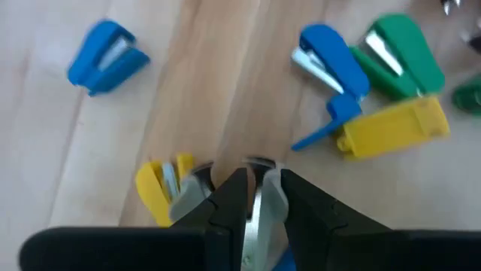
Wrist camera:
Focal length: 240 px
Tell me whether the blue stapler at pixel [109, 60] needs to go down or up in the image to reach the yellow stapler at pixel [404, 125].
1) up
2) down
2)
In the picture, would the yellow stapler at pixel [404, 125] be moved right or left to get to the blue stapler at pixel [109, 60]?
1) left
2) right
1)
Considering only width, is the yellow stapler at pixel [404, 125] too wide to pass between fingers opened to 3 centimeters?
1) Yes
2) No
2)
